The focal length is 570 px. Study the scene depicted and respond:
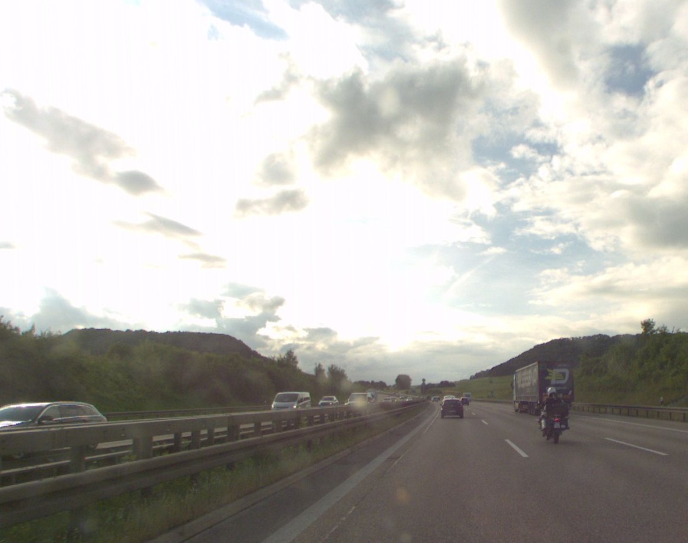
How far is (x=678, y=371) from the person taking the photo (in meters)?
50.1

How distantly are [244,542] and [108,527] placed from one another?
139 cm

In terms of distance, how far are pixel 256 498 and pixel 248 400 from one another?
65.8m

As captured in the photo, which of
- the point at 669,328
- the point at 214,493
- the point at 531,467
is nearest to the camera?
the point at 214,493

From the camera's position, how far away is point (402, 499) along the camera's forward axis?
8214 mm

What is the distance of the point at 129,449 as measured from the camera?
7798mm

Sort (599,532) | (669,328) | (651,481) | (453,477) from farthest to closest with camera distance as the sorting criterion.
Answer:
(669,328) > (453,477) > (651,481) > (599,532)

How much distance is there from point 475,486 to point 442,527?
10.3 feet

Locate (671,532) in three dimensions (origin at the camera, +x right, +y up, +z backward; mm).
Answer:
(3507, -2705, -5241)

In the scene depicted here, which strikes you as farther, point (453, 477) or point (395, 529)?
point (453, 477)

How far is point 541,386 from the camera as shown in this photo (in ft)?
123

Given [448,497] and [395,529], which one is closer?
[395,529]

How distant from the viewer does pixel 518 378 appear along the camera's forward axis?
51.9 m

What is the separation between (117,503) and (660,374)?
5982cm

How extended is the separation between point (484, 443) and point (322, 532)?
12.2 m

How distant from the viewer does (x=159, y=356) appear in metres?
61.1

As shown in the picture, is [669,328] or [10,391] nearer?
[10,391]

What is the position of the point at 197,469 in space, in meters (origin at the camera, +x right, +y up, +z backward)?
(-1.93, -2.64, -7.86)

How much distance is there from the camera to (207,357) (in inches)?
2690

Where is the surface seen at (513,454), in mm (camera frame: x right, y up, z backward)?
(4357, -4570, -13702)

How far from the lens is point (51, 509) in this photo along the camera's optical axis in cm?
522

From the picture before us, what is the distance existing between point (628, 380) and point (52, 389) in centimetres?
5229

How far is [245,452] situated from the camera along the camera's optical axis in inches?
378
